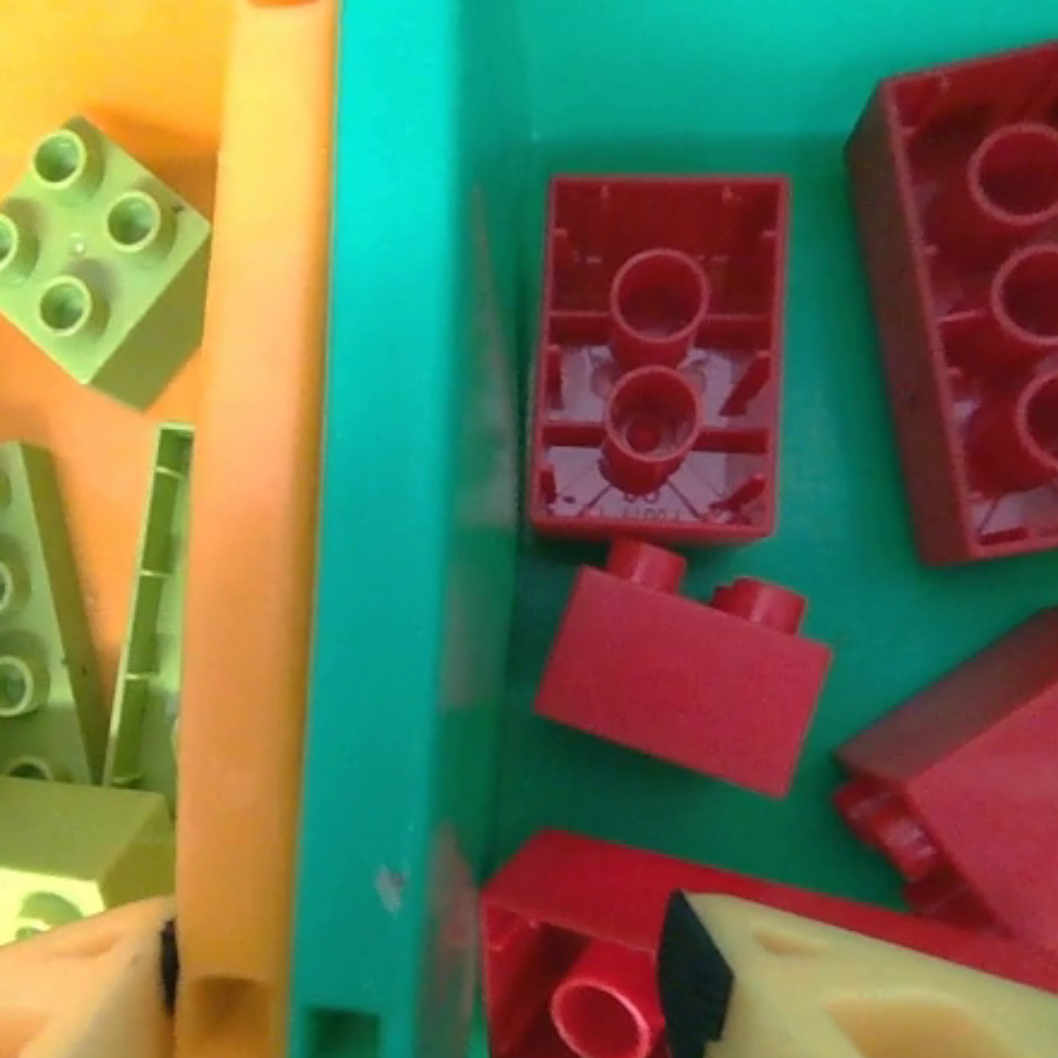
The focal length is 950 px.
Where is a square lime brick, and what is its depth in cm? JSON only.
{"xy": [89, 257], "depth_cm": 15.0}
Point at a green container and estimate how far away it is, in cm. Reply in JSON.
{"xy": [377, 984], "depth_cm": 6.8}
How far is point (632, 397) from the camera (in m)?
0.126
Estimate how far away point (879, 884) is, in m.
0.137
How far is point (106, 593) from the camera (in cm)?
16.0
